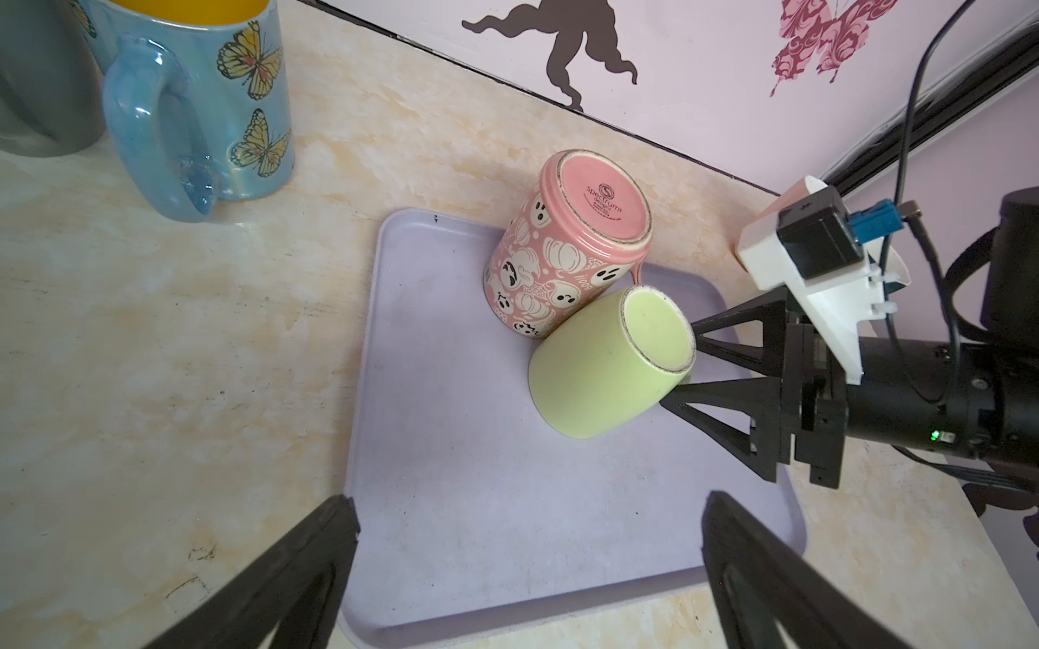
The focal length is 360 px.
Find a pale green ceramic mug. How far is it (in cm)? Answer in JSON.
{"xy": [606, 366], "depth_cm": 21.9}
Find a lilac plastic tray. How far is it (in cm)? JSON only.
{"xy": [450, 507], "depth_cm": 22.2}
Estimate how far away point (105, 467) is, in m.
0.172
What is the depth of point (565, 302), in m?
0.255
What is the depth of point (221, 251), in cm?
23.4
